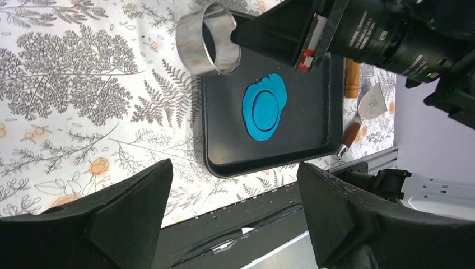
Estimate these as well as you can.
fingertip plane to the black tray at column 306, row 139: 23.4 cm
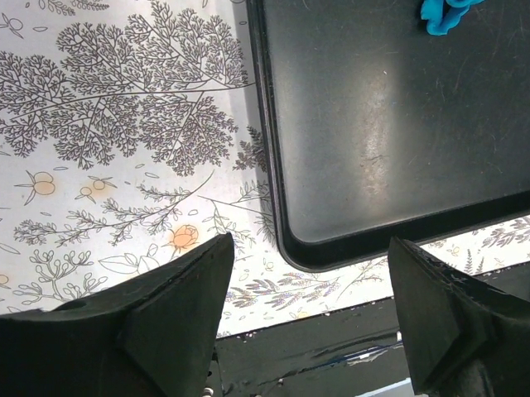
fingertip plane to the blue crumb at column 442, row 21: 19.9 cm
